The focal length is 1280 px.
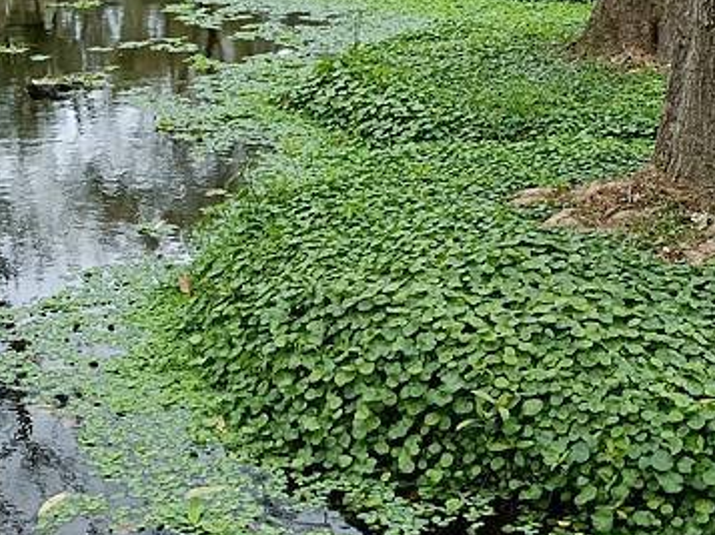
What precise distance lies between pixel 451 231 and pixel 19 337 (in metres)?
2.47

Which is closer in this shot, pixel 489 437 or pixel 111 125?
pixel 489 437

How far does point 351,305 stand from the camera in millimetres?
6073

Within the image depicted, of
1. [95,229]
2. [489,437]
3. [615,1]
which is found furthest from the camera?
[615,1]

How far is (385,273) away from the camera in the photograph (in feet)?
20.9

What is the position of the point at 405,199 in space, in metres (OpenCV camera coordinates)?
(0.29, -0.40, 7.58)

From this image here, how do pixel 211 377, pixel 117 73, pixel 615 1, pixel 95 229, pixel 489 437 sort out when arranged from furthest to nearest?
1. pixel 117 73
2. pixel 615 1
3. pixel 95 229
4. pixel 211 377
5. pixel 489 437

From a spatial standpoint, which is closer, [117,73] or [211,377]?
[211,377]

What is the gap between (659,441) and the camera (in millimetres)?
5061

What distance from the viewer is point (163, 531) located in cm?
524

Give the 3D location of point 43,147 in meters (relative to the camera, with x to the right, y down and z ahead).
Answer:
(-2.62, -1.00, 10.86)

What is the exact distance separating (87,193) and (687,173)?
472 cm

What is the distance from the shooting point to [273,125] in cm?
1091

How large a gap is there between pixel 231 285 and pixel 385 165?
220cm

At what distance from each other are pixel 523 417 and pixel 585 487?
0.40m

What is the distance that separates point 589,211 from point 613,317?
1.47 metres

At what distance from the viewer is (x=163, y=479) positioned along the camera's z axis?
561cm

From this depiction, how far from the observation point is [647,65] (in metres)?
10.7

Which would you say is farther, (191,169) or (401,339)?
(191,169)

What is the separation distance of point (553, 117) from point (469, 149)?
102cm

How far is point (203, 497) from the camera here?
5411 millimetres

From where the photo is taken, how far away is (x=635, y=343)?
5.55 metres

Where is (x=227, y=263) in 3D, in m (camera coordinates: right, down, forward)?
(-0.74, -0.02, 7.31)
